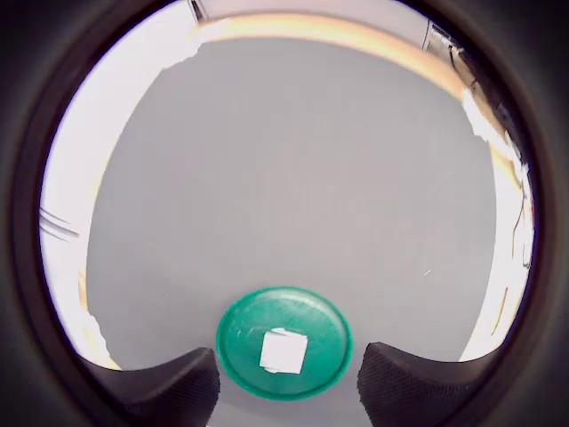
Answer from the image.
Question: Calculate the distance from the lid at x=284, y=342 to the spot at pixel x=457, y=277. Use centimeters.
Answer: 13.3 cm

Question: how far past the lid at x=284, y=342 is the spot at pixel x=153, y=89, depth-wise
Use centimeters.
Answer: 6.4 cm

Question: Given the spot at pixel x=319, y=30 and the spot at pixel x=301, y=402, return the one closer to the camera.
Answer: the spot at pixel x=301, y=402

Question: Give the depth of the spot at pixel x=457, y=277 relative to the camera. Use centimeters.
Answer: 13.7 cm

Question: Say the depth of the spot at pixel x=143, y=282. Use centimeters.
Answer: 15.5 cm

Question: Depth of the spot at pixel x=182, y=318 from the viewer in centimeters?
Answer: 14.8 cm

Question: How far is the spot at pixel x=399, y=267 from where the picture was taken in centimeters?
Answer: 14.4 cm

